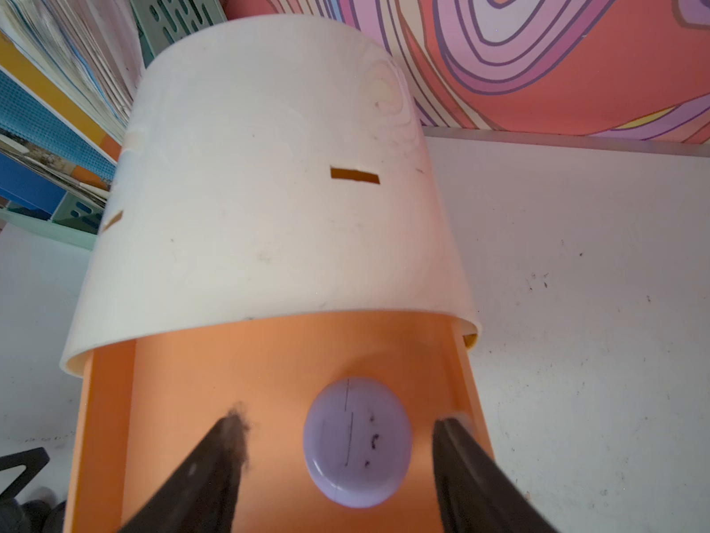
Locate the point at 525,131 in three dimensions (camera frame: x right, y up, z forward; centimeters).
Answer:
(24.7, 18.4, 44.5)

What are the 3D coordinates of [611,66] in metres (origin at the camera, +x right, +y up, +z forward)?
(0.294, 0.214, 0.355)

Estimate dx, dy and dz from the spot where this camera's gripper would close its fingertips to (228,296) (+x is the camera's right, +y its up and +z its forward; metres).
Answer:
(-0.043, 0.041, 0.011)

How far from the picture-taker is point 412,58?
0.393 metres

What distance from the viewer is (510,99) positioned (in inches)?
16.20

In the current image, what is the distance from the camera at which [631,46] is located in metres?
0.334

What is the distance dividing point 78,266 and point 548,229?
64.1cm

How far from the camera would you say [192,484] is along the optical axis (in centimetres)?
6.6

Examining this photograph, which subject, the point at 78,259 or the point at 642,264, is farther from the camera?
the point at 78,259

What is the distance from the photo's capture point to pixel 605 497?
0.900 feet

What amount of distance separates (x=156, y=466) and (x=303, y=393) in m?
0.089

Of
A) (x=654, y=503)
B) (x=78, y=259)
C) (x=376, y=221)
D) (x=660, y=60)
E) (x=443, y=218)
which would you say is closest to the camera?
(x=376, y=221)

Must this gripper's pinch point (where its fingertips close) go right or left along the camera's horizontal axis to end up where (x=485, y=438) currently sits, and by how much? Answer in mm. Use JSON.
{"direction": "right", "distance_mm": 57}

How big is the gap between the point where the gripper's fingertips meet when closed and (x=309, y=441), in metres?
0.053

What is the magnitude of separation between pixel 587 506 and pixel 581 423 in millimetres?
63

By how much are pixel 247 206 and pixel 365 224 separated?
0.160 feet

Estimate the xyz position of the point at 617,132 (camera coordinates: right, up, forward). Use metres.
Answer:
(0.357, 0.170, 0.420)

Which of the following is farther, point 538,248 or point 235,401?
point 538,248

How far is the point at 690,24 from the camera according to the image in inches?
12.19

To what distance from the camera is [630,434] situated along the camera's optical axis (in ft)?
0.948

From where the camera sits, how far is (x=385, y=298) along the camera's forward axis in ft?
0.370

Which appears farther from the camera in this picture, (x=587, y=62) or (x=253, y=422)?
(x=587, y=62)

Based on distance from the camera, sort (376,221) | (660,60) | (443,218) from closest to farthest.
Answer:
1. (376,221)
2. (443,218)
3. (660,60)

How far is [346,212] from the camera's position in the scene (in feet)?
0.408

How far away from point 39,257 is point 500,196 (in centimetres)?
67.1

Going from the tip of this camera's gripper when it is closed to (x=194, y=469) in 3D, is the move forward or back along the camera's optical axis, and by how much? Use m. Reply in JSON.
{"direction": "back", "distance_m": 0.025}

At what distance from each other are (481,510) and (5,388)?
0.574 meters
